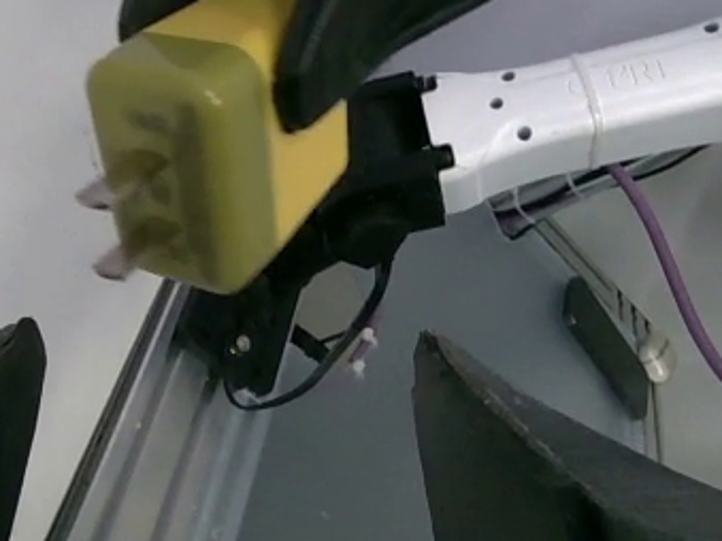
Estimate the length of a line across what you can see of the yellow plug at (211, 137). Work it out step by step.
Actual size ≈ 4.2 cm
Opposite edges: (152, 24), (273, 256)
Apparent size = √((273 - 152)² + (256 - 24)²) = 262 px
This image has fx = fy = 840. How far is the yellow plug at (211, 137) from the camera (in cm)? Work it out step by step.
Depth = focal length · actual size / apparent size = 840 · 4.2 / 262 = 13.5 cm
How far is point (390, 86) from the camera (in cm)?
43.9
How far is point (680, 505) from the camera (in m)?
0.074
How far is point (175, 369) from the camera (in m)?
0.463
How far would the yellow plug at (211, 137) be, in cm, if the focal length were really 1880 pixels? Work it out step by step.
Depth = focal length · actual size / apparent size = 1880 · 4.2 / 262 = 30.1 cm
